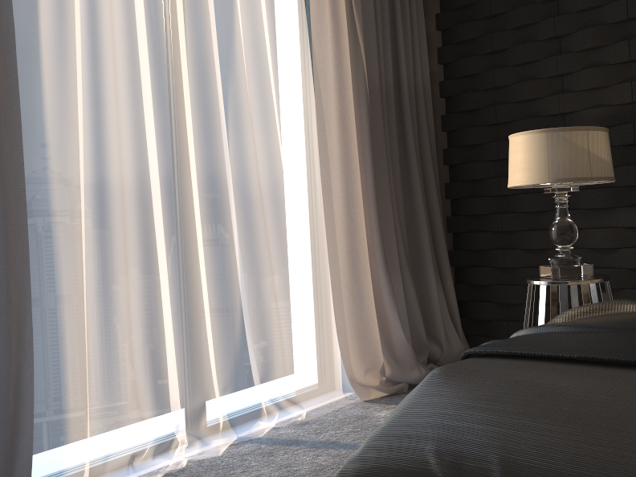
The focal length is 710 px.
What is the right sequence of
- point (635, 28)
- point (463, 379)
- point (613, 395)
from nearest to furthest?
point (613, 395) < point (463, 379) < point (635, 28)

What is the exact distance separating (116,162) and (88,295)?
0.48 m

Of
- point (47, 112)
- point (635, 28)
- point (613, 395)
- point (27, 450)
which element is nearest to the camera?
point (613, 395)

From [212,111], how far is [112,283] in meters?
0.81

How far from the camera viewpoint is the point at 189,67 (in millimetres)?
2971

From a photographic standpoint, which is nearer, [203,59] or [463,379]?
[463,379]

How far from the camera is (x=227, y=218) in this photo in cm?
299

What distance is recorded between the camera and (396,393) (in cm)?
364

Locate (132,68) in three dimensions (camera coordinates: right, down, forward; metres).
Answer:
(-0.67, -0.62, 2.70)

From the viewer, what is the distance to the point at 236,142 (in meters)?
3.11

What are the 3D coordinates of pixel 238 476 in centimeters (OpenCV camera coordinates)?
(-28, 86, 266)

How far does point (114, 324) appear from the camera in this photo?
8.67ft

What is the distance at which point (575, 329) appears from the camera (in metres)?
1.60

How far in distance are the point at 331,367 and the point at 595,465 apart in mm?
2479

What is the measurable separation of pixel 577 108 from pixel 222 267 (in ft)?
6.22

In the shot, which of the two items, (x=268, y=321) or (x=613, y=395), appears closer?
(x=613, y=395)

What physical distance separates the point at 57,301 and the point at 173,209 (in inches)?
22.5

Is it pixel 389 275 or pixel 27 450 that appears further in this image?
pixel 389 275

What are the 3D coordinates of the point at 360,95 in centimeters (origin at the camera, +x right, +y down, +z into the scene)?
(22, -74, 361)

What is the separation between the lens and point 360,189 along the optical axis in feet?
11.7

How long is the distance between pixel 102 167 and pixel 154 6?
0.67 metres

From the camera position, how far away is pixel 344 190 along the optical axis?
11.7 ft

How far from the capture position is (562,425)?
1.20 metres
